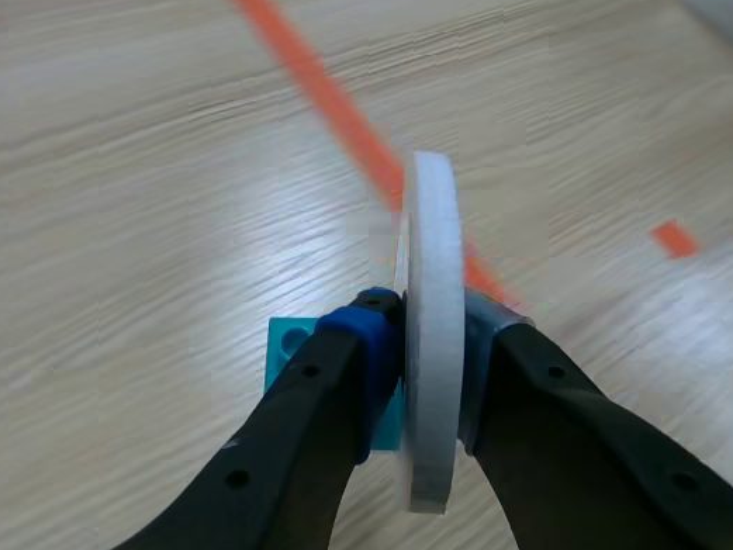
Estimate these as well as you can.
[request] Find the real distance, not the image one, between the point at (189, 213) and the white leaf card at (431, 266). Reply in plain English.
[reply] That's roughly 16.0 cm.
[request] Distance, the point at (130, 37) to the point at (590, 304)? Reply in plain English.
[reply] It comes to 28.1 cm.
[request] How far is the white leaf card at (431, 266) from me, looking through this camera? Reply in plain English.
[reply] About 12.6 cm from the camera.
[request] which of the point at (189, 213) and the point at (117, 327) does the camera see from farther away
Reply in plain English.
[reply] The point at (189, 213), by depth.
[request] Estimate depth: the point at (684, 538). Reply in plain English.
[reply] It's about 7.1 cm away.
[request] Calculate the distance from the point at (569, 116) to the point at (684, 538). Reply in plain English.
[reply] 29.8 cm or so.
